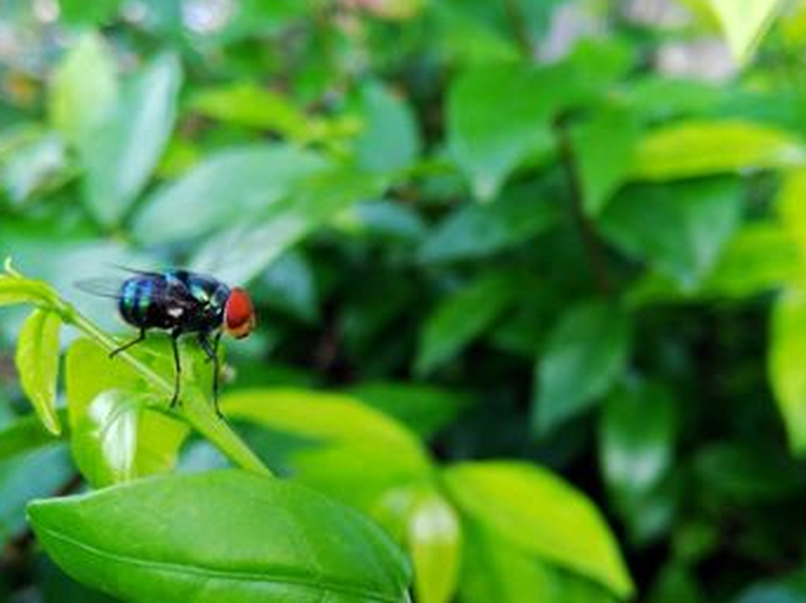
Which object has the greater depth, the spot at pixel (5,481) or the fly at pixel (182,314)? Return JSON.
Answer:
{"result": "spot at pixel (5,481)"}
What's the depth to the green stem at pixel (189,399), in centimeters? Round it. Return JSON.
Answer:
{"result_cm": 8}
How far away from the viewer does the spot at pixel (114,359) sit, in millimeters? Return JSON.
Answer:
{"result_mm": 83}
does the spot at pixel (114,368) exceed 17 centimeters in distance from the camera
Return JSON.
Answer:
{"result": false}
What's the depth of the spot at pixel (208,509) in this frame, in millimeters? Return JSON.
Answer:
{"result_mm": 73}
